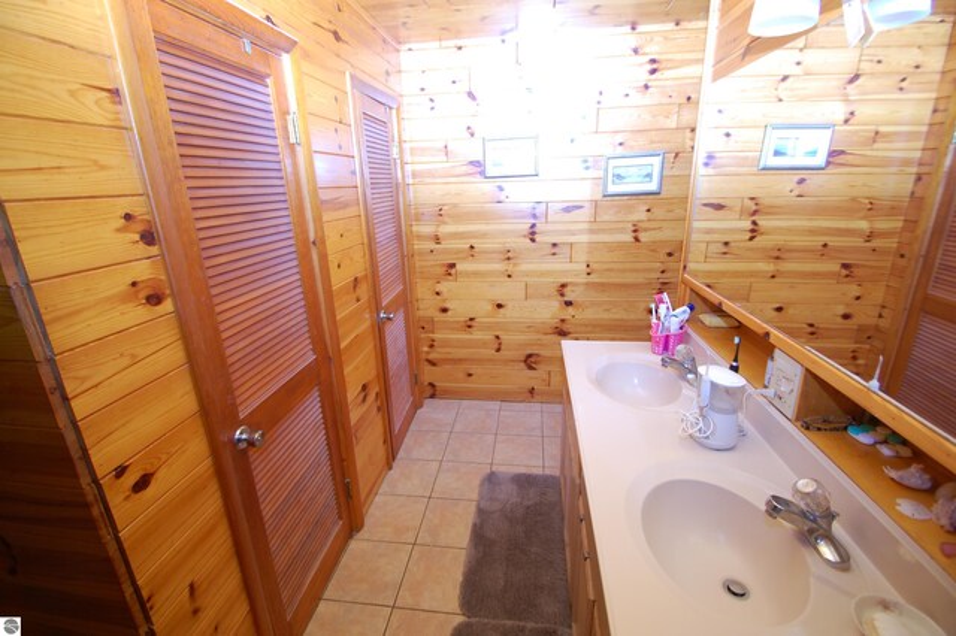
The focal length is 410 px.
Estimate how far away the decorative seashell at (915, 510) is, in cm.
84.0
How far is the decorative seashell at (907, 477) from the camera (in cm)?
90.0
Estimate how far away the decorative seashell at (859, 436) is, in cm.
107.1
